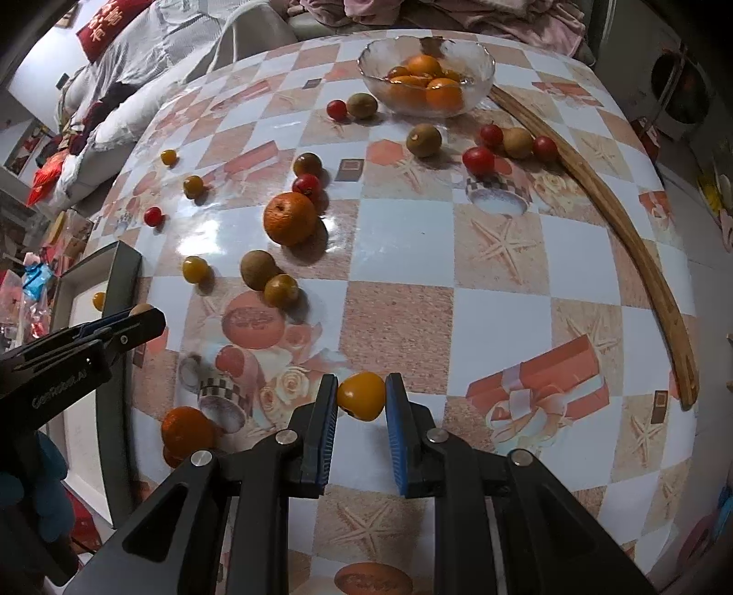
[request] Looking at this photo, what's the depth of the spot at pixel 494,412? No need to be exact.
[reply] 140 mm
[request] Compared with the spot at pixel 469,108, is the spot at pixel 399,452 closer to the camera? Reply YES or NO.
[reply] YES
[request] Checking: how far is the spot at pixel 355,389 from my camera right now? No need to be exact.
[reply] 109 mm
[request] How far is the spot at pixel 423,532 away from the spot at pixel 427,363? No need to be exact.
[reply] 107 mm
[request] What's the camera's distance to the spot at pixel 316,392? No need to be exact.
[reply] 163 mm
